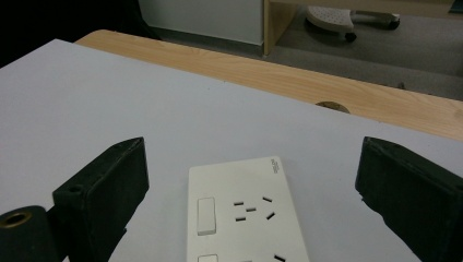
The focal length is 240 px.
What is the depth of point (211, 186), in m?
0.20
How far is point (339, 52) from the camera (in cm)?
147.7
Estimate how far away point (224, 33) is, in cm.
153.2
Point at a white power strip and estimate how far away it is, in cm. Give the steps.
Pixel: (244, 224)
Opposite edges: (188, 209), (294, 209)
Size in pixels = 294 - 188 = 106 px
True size ≈ 8.4 cm
Distance = focal length * true size / size in pixels = 240 * 8.4 / 106 = 19.0 cm
